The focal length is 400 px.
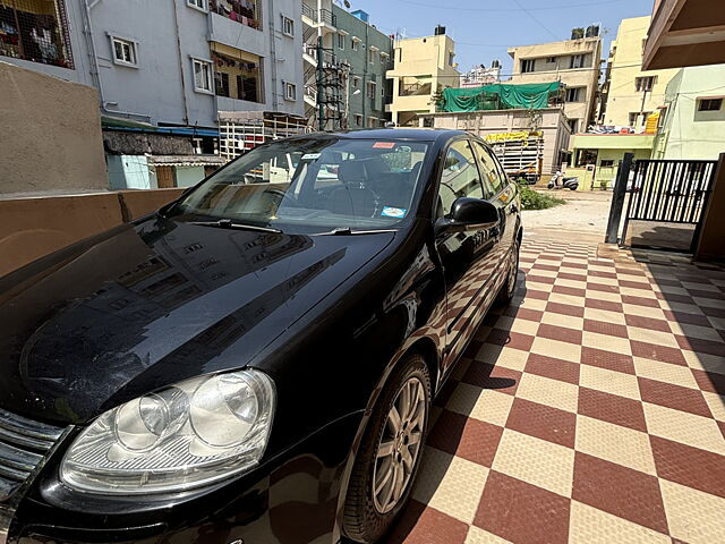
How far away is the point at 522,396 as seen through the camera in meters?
2.37

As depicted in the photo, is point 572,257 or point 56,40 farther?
point 56,40

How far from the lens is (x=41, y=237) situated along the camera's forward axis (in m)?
2.89

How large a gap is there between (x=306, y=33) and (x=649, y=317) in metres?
30.4

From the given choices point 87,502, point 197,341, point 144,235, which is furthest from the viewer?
point 144,235

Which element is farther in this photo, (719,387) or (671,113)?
(671,113)

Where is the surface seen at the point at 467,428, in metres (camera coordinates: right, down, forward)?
(0.54, 0.81, 2.08)

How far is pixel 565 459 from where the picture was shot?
6.15 feet

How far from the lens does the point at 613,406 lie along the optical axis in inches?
90.1

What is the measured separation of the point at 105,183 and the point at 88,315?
4.55 m

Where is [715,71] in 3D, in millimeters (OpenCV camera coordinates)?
(14346, -8129, 16422)

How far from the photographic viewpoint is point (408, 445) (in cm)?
157

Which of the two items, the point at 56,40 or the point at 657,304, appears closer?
the point at 657,304

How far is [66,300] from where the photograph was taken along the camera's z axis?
1.26 meters

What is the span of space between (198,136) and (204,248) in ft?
51.4

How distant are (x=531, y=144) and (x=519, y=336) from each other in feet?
75.5

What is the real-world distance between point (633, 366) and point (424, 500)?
1.92 m

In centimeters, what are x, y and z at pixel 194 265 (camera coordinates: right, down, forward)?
(-60, -2, 145)

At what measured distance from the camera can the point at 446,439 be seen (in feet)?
6.60

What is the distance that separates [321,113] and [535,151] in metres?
12.2

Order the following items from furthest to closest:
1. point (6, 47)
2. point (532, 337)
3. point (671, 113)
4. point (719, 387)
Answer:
point (671, 113) > point (6, 47) > point (532, 337) > point (719, 387)

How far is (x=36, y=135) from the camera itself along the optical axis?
396 centimetres

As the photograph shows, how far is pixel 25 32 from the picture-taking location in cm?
1140
